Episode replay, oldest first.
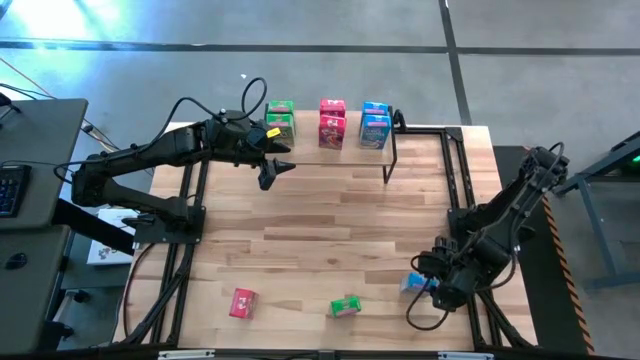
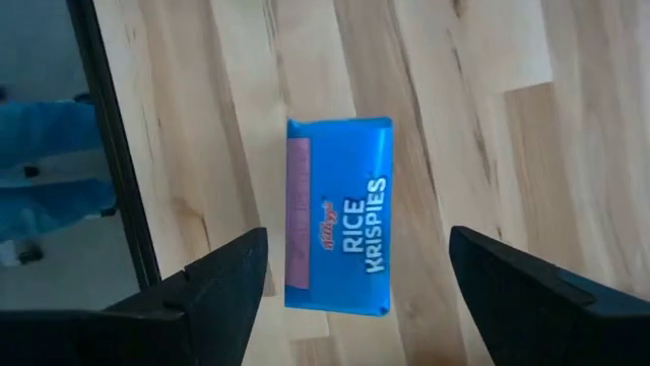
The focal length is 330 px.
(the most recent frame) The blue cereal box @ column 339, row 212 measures 4 centimeters across.
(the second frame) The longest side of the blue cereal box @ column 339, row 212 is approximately 7 centimeters.
